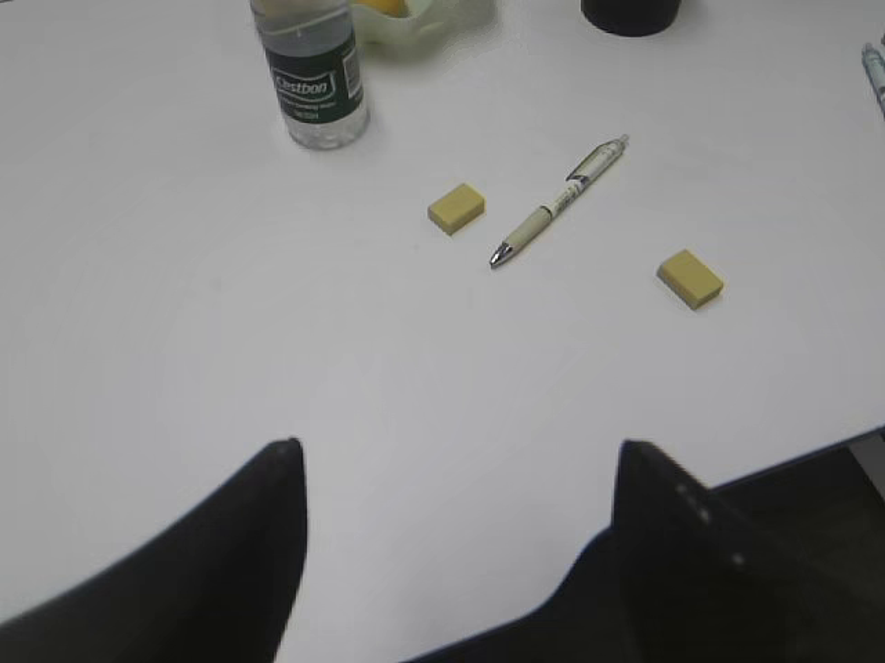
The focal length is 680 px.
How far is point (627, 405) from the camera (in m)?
0.37
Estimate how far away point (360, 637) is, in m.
0.31
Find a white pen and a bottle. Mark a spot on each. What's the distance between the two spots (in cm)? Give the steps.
White pen: at (556, 203), depth ≈ 44.1 cm
Bottle: at (314, 71), depth ≈ 42.4 cm
Gap in the image plane ≈ 17.3 cm
Depth gap = 44.1 - 42.4 = 1.7 cm
Straight-line distance = sqrt(gap in the image plane^2 + depth gap^2) = sqrt(17.3^2 + 1.7^2) = 17.4 cm
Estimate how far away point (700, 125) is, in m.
0.49
